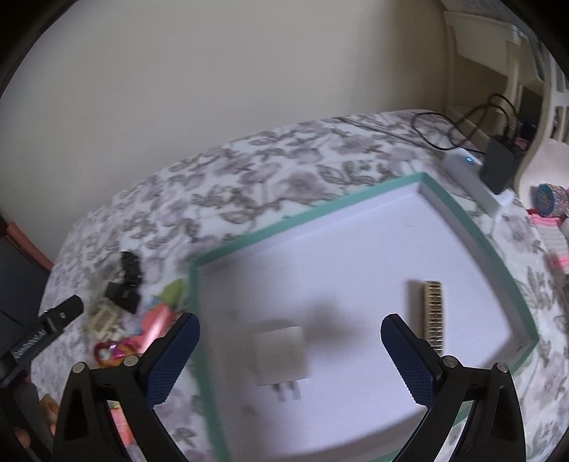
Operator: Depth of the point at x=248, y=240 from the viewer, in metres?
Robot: 0.220
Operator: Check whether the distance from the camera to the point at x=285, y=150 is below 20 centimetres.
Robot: No
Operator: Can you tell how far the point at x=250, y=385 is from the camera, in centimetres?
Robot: 16.2
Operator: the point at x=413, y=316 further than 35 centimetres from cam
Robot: No
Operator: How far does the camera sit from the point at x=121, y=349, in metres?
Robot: 0.187
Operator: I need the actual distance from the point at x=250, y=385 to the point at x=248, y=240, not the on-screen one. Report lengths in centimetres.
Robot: 14.0
